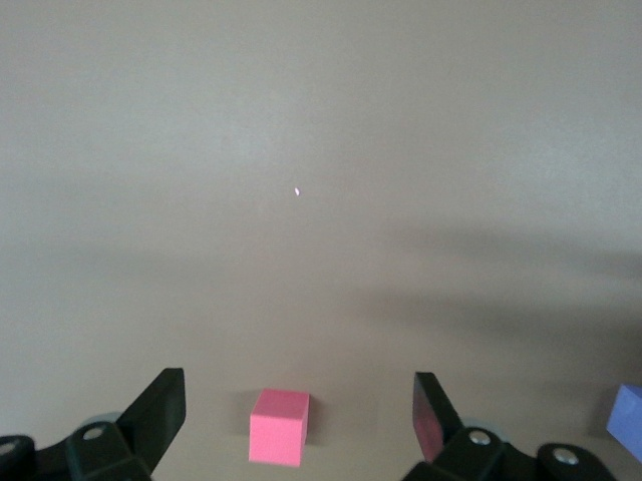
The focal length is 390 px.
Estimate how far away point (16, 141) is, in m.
0.464
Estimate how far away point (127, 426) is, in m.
0.114
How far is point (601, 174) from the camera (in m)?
0.422
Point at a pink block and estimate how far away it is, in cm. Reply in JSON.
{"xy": [279, 413], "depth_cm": 44.9}
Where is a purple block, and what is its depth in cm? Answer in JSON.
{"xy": [625, 423], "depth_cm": 44.3}
